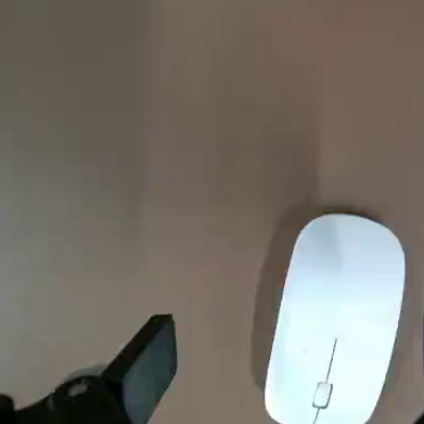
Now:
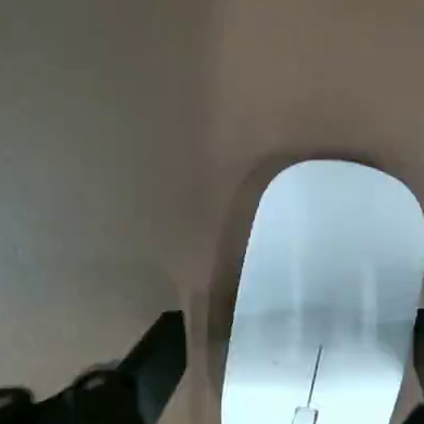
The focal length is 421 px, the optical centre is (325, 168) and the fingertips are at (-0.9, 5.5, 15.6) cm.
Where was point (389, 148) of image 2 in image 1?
[386, 204]
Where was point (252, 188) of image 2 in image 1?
[286, 231]
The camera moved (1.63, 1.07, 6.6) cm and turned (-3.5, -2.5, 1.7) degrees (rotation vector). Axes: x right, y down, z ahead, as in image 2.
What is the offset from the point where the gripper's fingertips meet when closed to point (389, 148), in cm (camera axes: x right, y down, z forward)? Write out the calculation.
In image 1: (386, 204)
Lens distortion: small
With the camera's turn undone = (386, 204) rotated by (3.5, 2.5, -1.7) degrees = (405, 176)
Parallax in y = 176 - 148 = 28 px
Pixels from centre = 176 - 168 = 8 px
Depth = (focal length * move down - pixels from centre * move ahead) / parallax = (421 * 1.07 - 8 * 6.6) / 28 = (450.47 - 52.8) / 28 = 397.67 / 28 = 14.2 cm
Right of the camera = (x - centre x) * depth / focal length = (389 - 325) * 14.2 / 421 = 2.2 cm
Down from the camera = (y - centre y) * depth / focal length = (148 - 168) * 14.2 / 421 = -0.7 cm
Offset = (right, down, depth) - fingertips = (2.2, -0.7, 14.2) - (-0.9, 5.5, 15.6) = (3.1, -6.2, -1.4) cm
Between the fingers? no
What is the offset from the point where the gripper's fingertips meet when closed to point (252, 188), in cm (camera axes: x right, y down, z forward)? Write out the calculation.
In image 1: (286, 231)
Lens distortion: small
With the camera's turn undone = (286, 231) rotated by (3.5, 2.5, -1.7) degrees = (306, 206)
Parallax in x = 306 - 252 = 54 px
Pixels from centre = 306 - 325 = -19 px
Depth = (focal length * move right - pixels from centre * move ahead) / parallax = (421 * 1.63 - (-19) * 6.6) / 54 = (686.23 - (-125.4)) / 54 = 811.63 / 54 = 15.0 cm
Right of the camera = (x - centre x) * depth / focal length = (252 - 325) * 15.0 / 421 = -2.6 cm
Down from the camera = (y - centre y) * depth / focal length = (188 - 168) * 15.0 / 421 = 0.7 cm
Offset = (right, down, depth) - fingertips = (-2.6, 0.7, 15.0) - (-0.9, 5.5, 15.6) = (-1.7, -4.8, -0.6) cm
Between the fingers? no
